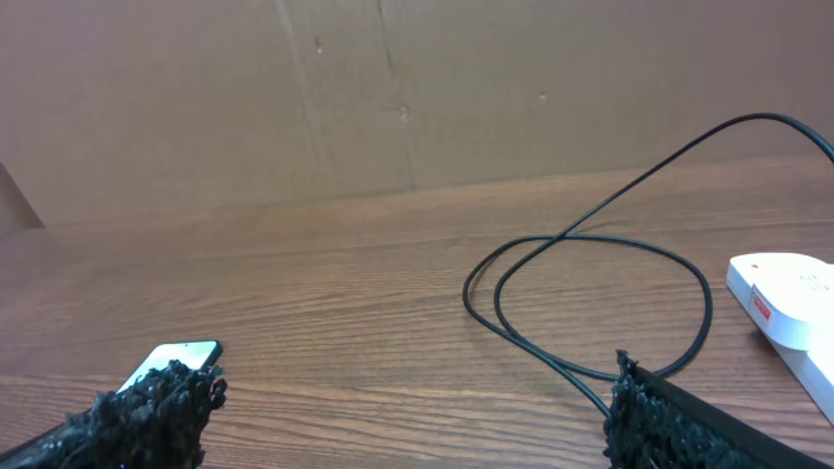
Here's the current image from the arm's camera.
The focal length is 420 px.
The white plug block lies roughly 310 mm from the fingertips.
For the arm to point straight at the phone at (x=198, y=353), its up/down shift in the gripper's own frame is 194 mm down.
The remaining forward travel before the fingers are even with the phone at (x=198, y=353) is 236 mm.
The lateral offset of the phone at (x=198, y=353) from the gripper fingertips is 201 mm left.
